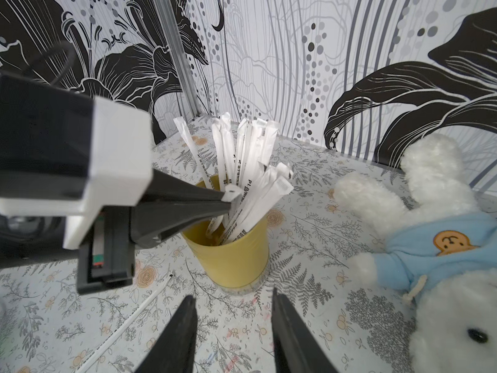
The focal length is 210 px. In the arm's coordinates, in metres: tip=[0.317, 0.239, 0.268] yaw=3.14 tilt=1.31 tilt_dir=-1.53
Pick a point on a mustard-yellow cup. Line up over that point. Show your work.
Mustard-yellow cup: at (230, 258)
Spot straight below the gripper: below the image
Error right in the image ≈ -0.027 m
Error up in the image ≈ 0.094 m
Image right, in the arm's axes = (cos(yaw), sin(yaw)) = (cos(3.14), sin(3.14)) = (-1.000, 0.002)
Image up, in the arm's axes = (-sin(yaw), cos(yaw)) = (-0.002, -1.000)
Move = error right · image right + error up · image up = -0.027 · (-1.000, 0.002) + 0.094 · (-0.002, -1.000) = (0.027, -0.094) m
Target = tip + move = (0.317, 0.239) + (0.027, -0.094) = (0.344, 0.145) m
Length of the move = √(0.027² + (-0.094)²) = 0.098 m
Already lined up (within 0.02 m)? 0.098 ≥ 0.02, so no
